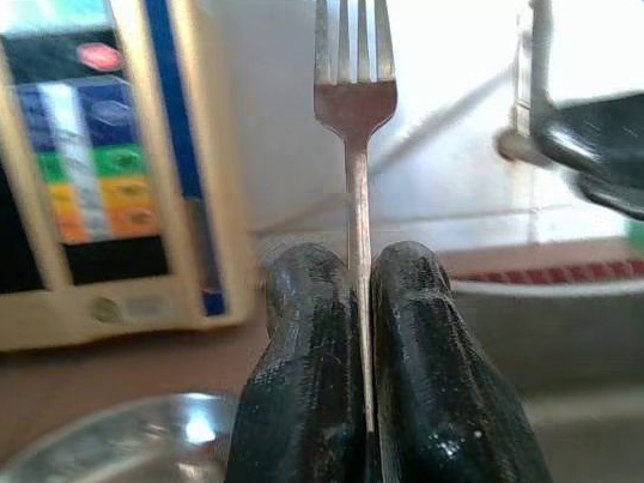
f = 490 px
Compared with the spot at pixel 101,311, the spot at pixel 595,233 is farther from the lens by 18.3 cm.
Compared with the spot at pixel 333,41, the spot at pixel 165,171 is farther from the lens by 19.5 cm.
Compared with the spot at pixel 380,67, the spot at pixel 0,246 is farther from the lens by 20.4 cm.
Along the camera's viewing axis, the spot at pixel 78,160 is 31.0 cm out.
